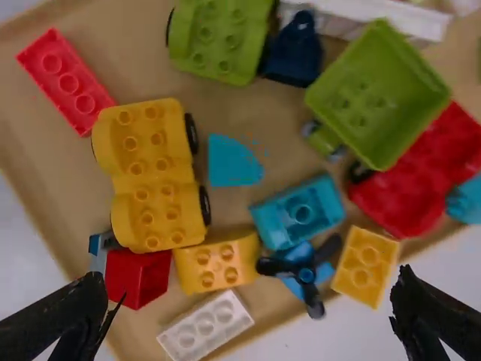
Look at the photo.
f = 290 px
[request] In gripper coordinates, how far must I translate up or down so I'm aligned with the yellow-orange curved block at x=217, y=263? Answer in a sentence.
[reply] You'd move 6.5 cm down.
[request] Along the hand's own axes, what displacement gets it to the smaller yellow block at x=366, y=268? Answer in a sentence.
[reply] You'd move 8.0 cm right, 6.6 cm down and 8.3 cm forward.
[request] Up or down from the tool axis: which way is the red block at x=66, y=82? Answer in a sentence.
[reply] In the end effector's frame, pointing straight at the red block at x=66, y=82 requires the gripper to move up.
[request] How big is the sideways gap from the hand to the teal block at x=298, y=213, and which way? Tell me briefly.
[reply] About 3.5 cm right, I think.
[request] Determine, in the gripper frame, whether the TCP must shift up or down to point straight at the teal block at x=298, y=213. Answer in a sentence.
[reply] In the gripper's frame, pointing straight at the teal block at x=298, y=213 requires the gripper to move down.
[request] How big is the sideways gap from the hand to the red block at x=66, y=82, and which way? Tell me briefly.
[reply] About 12.2 cm left, I think.
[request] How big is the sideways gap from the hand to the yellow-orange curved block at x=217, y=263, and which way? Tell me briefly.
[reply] About 2.1 cm left, I think.
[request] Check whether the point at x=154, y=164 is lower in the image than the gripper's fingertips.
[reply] No.
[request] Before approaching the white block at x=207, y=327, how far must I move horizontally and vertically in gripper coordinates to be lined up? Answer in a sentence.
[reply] To line the gripper up with the white block at x=207, y=327 in its own frame, it should move 3.0 cm left and 11.7 cm down.
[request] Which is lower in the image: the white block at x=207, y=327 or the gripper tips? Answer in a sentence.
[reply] In the image, the white block at x=207, y=327 appears lower than the gripper tips.
